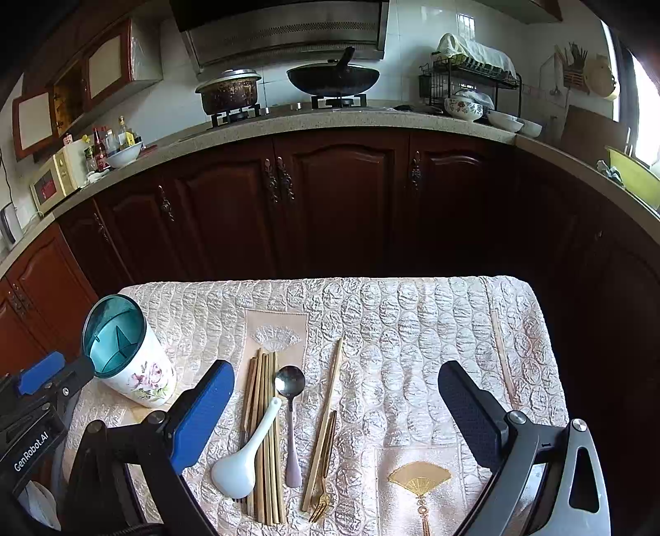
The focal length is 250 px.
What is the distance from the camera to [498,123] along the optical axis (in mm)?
684

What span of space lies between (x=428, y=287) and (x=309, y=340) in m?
0.198

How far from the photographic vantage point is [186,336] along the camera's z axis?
1.270 ft

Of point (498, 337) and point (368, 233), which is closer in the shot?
point (498, 337)

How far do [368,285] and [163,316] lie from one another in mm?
370

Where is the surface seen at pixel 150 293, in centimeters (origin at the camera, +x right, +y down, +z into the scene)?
(-35.9, 0.0, 40.8)

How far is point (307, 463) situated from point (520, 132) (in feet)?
4.109

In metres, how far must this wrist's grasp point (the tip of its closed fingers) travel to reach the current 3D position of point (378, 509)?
0.213

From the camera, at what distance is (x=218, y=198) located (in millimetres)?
743

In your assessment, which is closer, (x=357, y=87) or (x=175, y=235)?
(x=357, y=87)

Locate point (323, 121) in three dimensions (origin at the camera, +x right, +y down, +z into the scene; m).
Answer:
(-0.026, -0.474, 0.585)

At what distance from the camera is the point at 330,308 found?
1.237ft

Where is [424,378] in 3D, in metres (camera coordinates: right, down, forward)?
(0.125, 0.115, 0.317)

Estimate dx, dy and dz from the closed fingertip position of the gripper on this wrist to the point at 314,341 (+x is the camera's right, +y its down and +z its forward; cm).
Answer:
(-2.8, 3.3, 23.8)

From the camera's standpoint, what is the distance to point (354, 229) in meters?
0.843

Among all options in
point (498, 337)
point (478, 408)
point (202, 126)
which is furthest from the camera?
point (202, 126)

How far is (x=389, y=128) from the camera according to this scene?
0.610 meters

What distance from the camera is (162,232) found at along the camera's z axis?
31.48 inches

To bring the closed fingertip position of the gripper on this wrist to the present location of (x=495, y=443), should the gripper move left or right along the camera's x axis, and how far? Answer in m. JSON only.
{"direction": "right", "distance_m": 0.050}

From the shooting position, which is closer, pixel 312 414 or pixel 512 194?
pixel 312 414

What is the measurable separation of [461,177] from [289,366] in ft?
2.578

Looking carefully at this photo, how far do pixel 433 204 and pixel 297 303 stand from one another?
0.642 meters

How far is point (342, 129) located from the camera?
617mm

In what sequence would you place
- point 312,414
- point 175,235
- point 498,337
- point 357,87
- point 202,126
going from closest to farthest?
point 312,414 < point 498,337 < point 357,87 < point 175,235 < point 202,126

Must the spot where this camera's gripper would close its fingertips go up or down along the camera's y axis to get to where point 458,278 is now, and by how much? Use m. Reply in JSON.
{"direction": "up", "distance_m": 0.061}

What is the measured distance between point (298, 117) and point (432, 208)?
52.4 cm

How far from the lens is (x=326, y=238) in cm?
86.8
